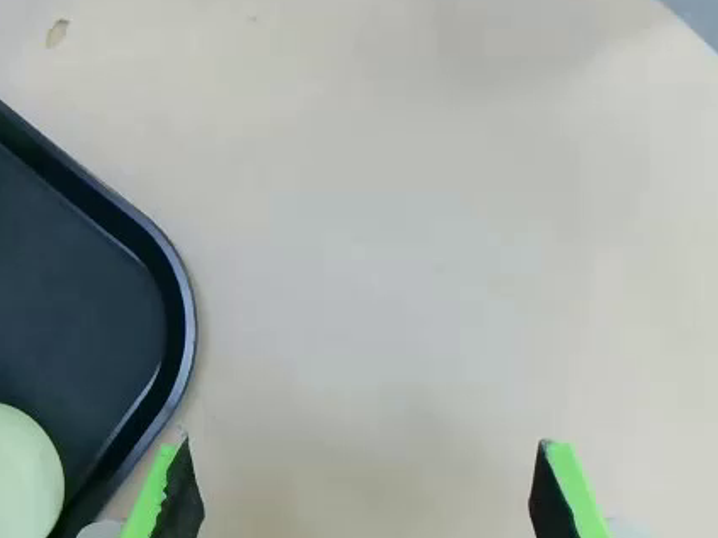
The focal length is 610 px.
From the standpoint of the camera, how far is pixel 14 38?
10.15 inches

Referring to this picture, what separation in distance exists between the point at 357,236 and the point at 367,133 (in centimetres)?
4.8

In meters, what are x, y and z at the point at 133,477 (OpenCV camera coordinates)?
(-0.091, 0.084, 0.228)

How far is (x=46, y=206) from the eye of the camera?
0.797ft

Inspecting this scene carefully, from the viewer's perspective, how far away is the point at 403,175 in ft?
0.89

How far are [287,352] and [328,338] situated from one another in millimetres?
18

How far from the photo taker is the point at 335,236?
0.26 m

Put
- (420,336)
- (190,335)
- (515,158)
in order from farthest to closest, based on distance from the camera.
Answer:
(515,158)
(420,336)
(190,335)

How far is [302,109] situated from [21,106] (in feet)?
0.44

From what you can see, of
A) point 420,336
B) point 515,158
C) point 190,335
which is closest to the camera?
point 190,335

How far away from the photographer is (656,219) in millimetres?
287

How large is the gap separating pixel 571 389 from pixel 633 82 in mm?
169

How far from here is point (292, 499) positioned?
0.24 m

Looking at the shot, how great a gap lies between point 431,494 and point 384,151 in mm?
150

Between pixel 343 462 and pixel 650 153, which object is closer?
pixel 343 462

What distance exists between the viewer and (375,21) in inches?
11.20

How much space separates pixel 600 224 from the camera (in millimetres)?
281

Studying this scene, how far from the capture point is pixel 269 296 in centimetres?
25.2

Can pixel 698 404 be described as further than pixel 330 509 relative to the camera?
Yes

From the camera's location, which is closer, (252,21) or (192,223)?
(192,223)

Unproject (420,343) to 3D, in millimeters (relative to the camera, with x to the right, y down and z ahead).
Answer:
(26, 31, 258)

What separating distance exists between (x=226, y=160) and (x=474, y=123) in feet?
0.38

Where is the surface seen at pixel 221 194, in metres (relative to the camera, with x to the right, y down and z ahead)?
(-0.059, -0.032, 0.258)
